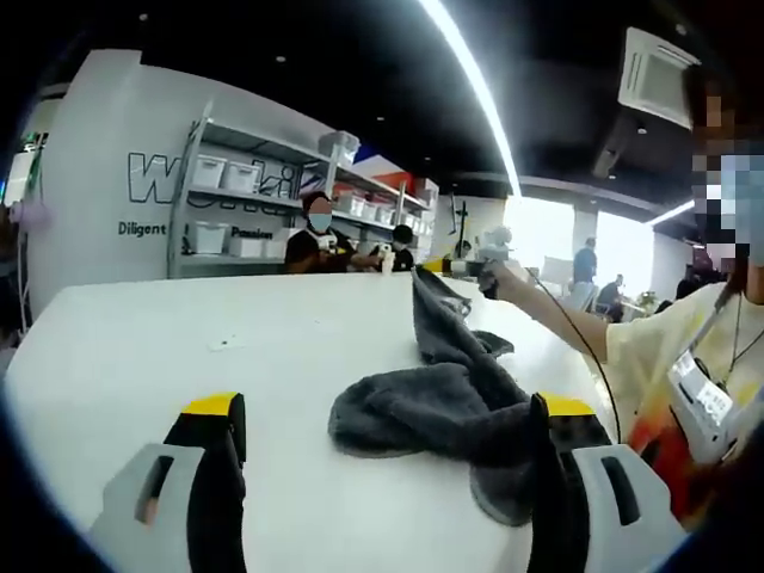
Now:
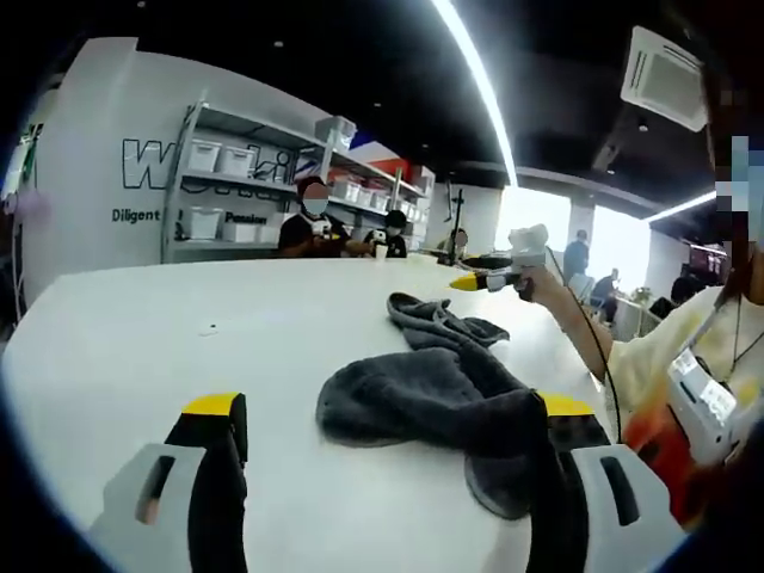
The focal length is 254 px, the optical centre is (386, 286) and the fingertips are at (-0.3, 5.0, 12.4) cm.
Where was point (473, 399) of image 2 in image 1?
[479, 412]
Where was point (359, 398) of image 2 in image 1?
[370, 412]
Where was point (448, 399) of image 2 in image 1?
[454, 412]
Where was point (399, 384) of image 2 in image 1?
[406, 400]
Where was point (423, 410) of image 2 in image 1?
[429, 423]
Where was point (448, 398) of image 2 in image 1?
[455, 411]
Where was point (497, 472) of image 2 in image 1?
[501, 481]
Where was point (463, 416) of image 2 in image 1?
[469, 429]
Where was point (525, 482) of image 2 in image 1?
[527, 490]
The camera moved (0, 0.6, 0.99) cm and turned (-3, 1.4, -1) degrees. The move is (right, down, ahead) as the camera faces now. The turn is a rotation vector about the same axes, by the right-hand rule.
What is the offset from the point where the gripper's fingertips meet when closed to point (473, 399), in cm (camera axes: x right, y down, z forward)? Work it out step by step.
Same point in image 1: (479, 412)
Lens distortion: too large to triangulate
Depth by eye: about 24.4 cm
Right of the camera: about 9.4 cm
Down from the camera: about 12.2 cm
From the fingertips = (right, down, depth) - fingertips = (9.4, 12.2, 24.4) - (-0.3, 5.0, 12.4) = (9.7, 7.2, 12.0) cm
Between the fingers? no
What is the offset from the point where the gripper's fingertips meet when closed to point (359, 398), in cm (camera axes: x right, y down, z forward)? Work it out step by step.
Same point in image 1: (370, 412)
Lens distortion: small
Without the rotation = (370, 412) rotated by (3, -1.4, 1) degrees = (362, 396)
Shift in x = 362 - 359 = 3 px, too small to triangulate
Depth by eye: about 21.6 cm
Right of the camera: about -2.4 cm
Down from the camera: about 10.2 cm
From the fingertips = (right, down, depth) - fingertips = (-2.4, 10.2, 21.6) - (-0.3, 5.0, 12.4) = (-2.1, 5.2, 9.2) cm
Between the fingers? no
